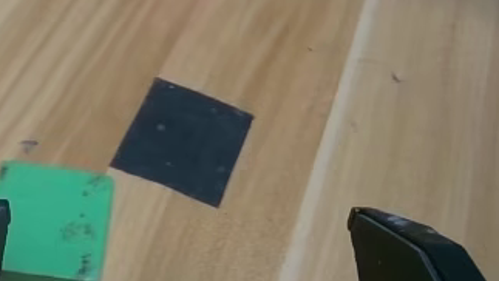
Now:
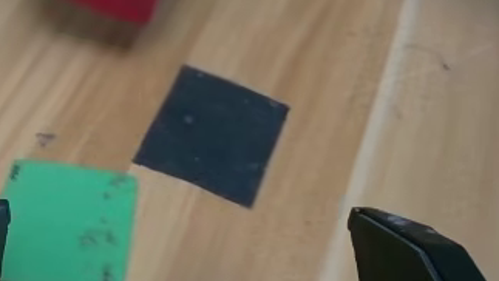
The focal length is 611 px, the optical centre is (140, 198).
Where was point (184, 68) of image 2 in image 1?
[157, 81]
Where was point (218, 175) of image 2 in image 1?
[188, 177]
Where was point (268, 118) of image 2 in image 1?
[234, 126]
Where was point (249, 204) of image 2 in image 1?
[216, 203]
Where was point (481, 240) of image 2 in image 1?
hidden
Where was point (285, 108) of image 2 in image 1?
[249, 117]
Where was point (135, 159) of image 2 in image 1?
[112, 164]
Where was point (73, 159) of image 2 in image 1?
[55, 164]
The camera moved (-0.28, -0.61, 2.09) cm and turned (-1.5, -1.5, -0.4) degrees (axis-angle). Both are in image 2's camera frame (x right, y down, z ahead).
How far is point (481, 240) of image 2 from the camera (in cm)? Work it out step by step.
In image 1: hidden, so can't triangulate
Depth by eye ≈ 22.5 cm
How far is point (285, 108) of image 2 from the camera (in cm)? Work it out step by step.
In image 1: (249, 117)
Lens distortion: small
With the camera's turn undone = (249, 117) rotated by (1.5, 1.5, 0.4) degrees = (267, 101)
Shift in x = 267 − 285 = -18 px
Pixels from centre = 267 − 140 = 127 px
Depth = (focal length × move right − pixels from centre × move ahead) ÷ shift = (611 × (-0.28) − 127 × 2.09) ÷ (-18) = (-171.08 − 265.43) ÷ (-18) = -436.51 ÷ (-18) = 24.3 cm
